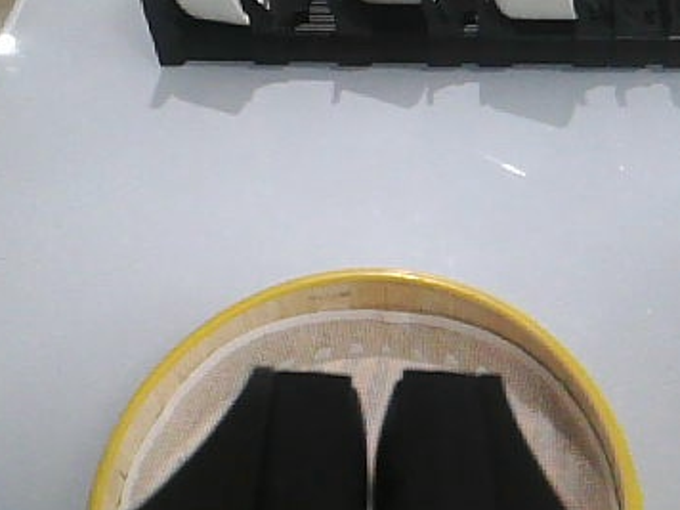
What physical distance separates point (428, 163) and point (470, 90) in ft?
0.228

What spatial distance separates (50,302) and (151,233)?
0.069 meters

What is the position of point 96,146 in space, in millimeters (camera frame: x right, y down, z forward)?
(-156, -70, 606)

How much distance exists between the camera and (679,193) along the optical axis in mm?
541

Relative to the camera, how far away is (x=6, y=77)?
25.69 inches

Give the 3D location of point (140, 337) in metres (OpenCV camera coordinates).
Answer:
(-0.108, 0.044, 0.514)

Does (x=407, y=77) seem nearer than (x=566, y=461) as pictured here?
No

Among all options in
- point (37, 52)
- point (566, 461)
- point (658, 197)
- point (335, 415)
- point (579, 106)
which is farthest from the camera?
point (37, 52)

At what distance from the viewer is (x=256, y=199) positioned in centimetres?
56.8

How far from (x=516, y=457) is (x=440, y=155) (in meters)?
0.486

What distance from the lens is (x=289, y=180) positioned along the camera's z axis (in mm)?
575

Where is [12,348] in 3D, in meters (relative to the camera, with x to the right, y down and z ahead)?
(-0.176, 0.050, 0.516)

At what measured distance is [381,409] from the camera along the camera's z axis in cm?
46.0

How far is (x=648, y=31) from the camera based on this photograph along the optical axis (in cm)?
59.4

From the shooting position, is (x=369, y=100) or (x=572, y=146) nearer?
(x=572, y=146)

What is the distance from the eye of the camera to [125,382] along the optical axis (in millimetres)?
498

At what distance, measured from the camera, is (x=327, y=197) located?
564mm

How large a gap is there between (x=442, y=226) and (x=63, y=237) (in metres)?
0.223

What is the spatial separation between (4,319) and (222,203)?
0.138 metres

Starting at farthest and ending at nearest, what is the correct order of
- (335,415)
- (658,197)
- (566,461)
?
(658,197) > (566,461) > (335,415)

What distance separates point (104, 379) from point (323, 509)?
43.0 cm

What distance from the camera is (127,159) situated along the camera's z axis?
23.52 inches
